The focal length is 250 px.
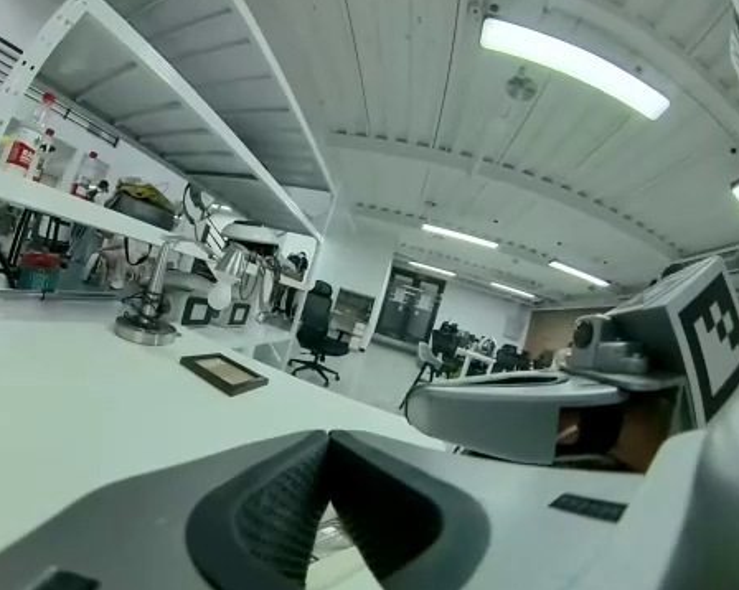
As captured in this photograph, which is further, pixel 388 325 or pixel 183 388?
pixel 388 325

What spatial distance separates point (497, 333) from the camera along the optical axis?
5049mm

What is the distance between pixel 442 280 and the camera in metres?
4.930

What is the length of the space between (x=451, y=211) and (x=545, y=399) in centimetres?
421.5

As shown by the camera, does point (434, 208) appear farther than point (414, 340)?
No

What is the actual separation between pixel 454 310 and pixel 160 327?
16.688 ft

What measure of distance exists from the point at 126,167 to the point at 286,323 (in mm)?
4662

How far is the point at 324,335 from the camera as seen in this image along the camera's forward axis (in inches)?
112.47

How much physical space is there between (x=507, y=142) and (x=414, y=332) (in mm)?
3476

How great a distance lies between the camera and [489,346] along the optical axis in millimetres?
5003

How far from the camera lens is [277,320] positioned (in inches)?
144.83

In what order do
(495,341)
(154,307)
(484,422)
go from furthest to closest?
1. (495,341)
2. (154,307)
3. (484,422)

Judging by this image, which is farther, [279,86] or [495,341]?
[495,341]

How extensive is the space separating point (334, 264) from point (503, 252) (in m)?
3.138

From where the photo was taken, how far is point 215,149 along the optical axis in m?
0.785

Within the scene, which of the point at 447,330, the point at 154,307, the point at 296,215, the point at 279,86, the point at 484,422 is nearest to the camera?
the point at 484,422

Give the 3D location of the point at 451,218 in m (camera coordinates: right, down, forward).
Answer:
(1.385, -1.278, 4.098)

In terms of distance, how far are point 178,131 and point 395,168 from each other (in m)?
2.845

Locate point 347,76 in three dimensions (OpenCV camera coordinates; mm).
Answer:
(-117, -1906, 1773)

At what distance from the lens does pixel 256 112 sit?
1057mm

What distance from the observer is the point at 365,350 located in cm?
449.7

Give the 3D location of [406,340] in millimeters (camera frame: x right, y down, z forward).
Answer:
(722, 867, 4775)

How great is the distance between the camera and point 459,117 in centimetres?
200.9
